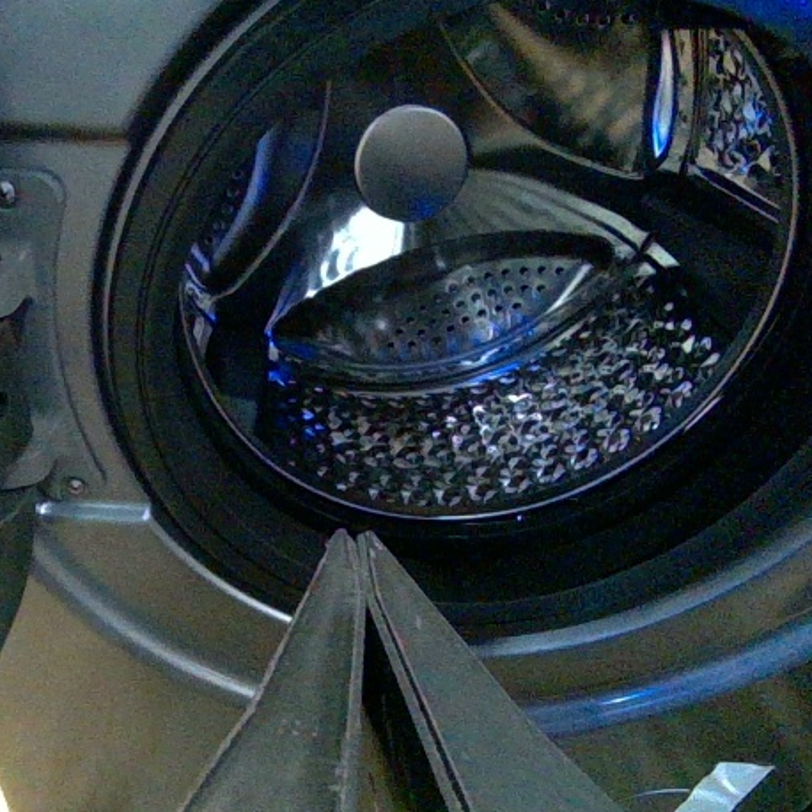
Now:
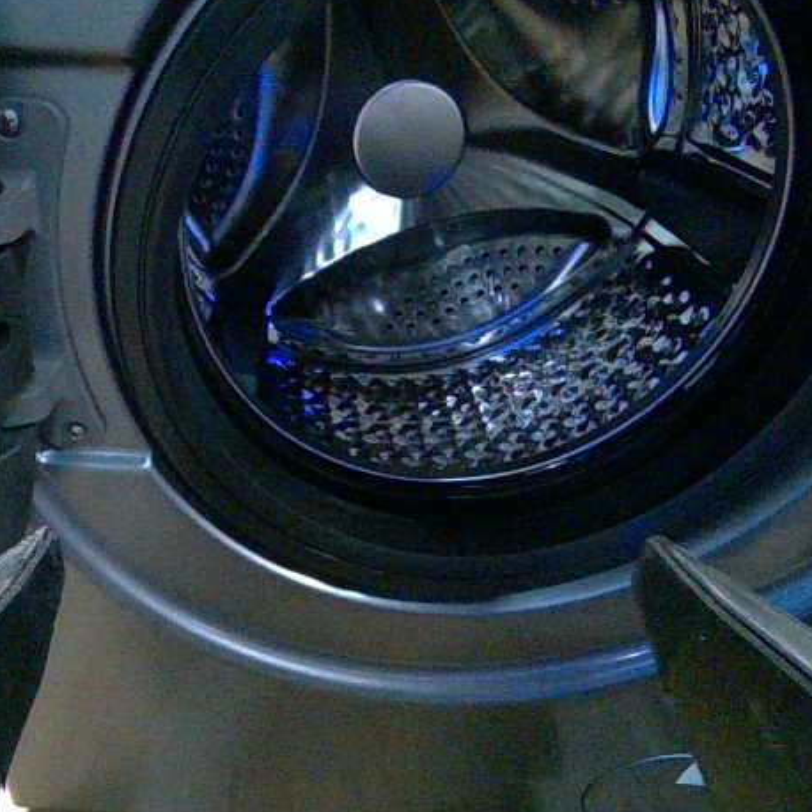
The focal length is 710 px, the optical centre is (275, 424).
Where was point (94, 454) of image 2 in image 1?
[93, 506]
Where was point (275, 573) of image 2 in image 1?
[275, 618]
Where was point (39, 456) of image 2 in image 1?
[39, 509]
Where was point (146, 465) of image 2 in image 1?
[145, 517]
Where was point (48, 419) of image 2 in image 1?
[47, 477]
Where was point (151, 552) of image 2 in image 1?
[150, 599]
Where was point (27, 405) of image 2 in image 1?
[25, 466]
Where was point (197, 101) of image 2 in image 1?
[194, 173]
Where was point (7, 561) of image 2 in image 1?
on the gripper
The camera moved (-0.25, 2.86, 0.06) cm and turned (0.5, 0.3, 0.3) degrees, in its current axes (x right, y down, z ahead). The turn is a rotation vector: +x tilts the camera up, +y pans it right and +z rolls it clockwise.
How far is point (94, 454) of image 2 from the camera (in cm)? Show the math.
In image 1: (93, 506)
Lens distortion: small
Without the rotation = (93, 506) rotated by (-0.5, -0.3, -0.3) degrees = (89, 513)
Disparity in y = 513 − 454 = 59 px
Pixels from centre = 513 − 424 = 89 px
Depth = (focal length × move down − pixels from centre × move ahead) / disparity = (710 × 2.86 − 89 × 0.06) / 59 = (2030.6 − 5.34) / 59 = 2025.26 / 59 = 34.3 cm
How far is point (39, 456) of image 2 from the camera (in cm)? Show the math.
In image 1: (39, 509)
Lens distortion: small
Without the rotation = (39, 509) rotated by (-0.5, -0.3, -0.3) degrees = (35, 517)
Disparity in y = 517 − 456 = 61 px
Pixels from centre = 517 − 424 = 93 px
Depth = (focal length × move down − pixels from centre × move ahead) / disparity = (710 × 2.86 − 93 × 0.06) / 61 = (2030.6 − 5.58) / 61 = 2025.02 / 61 = 33.2 cm
